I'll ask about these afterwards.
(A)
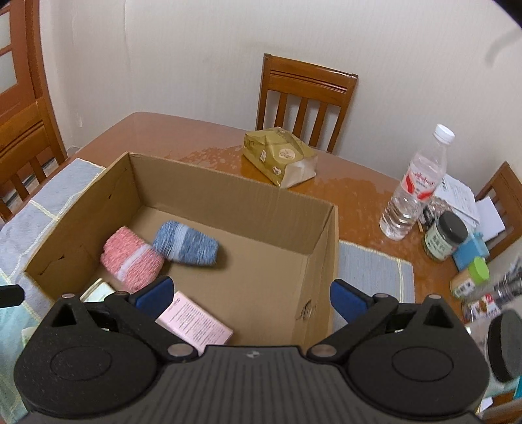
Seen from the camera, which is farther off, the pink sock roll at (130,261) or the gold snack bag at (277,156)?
The gold snack bag
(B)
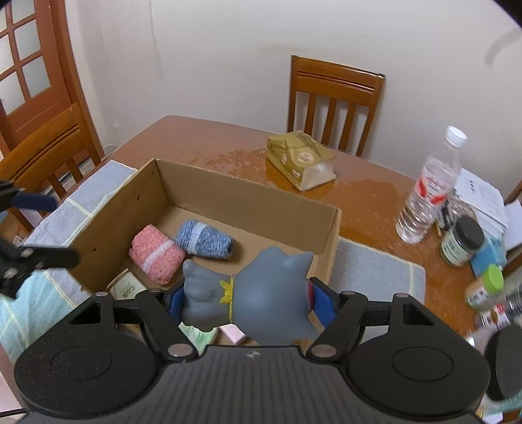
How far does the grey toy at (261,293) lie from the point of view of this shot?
10.6 cm
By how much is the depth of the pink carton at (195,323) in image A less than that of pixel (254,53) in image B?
64.0 cm
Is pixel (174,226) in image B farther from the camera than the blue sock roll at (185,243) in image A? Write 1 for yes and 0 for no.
1
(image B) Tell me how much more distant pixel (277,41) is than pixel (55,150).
26.0 cm
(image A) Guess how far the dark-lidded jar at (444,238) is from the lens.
33.2 cm
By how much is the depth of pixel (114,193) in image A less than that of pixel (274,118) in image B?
79.5 cm
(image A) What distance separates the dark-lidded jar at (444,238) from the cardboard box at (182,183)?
44.0 cm
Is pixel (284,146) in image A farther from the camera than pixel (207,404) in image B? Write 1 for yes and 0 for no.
1
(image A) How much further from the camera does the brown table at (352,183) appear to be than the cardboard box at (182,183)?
17.7 cm
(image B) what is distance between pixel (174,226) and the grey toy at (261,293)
31.5 cm
